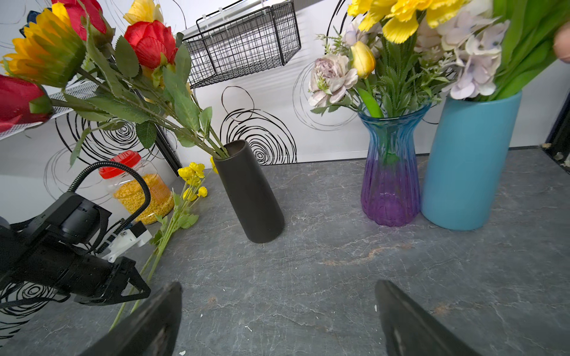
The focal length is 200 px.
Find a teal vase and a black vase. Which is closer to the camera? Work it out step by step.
Teal vase: pixel (470, 147), depth ≈ 27.3 cm
Black vase: pixel (248, 189), depth ≈ 38.1 cm
Depths: 27.3 < 38.1
Closer: teal vase
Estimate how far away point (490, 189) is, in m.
0.300
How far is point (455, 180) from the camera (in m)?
0.304
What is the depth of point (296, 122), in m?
0.647
